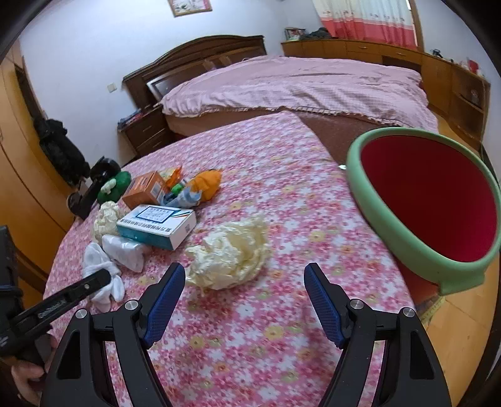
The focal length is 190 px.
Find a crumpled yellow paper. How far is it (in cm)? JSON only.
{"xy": [230, 254], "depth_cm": 13.2}
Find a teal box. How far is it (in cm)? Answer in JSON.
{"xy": [157, 225], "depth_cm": 18.2}
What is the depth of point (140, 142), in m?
1.485
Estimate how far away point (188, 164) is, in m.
0.317
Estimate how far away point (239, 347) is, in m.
0.116
